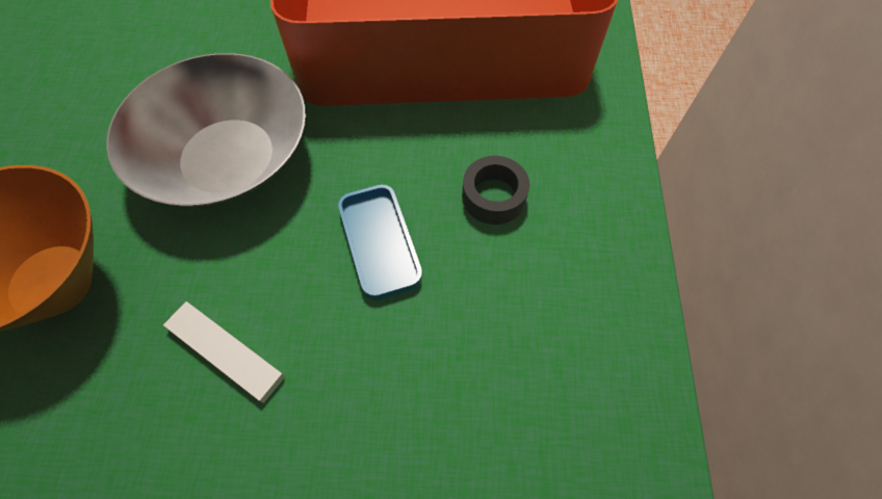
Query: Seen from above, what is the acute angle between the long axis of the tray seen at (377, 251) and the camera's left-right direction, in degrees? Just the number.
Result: 71
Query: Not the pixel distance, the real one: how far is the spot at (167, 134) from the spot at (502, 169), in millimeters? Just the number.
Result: 258
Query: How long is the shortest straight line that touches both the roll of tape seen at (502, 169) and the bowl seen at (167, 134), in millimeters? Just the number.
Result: 118
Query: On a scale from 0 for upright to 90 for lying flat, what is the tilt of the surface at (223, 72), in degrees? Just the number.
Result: 38
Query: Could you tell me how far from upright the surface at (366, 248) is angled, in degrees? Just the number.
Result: 90
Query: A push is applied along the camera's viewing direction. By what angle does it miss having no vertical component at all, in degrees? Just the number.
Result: 63
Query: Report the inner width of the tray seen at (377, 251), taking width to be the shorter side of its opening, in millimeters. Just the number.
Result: 37
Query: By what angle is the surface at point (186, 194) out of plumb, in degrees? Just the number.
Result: 46
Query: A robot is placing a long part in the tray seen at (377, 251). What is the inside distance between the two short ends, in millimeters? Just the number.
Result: 79
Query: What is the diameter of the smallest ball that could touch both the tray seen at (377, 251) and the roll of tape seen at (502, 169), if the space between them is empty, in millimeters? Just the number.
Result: 47
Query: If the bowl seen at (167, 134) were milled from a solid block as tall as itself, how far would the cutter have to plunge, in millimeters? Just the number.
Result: 37
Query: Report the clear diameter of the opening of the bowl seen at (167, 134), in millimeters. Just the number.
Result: 135
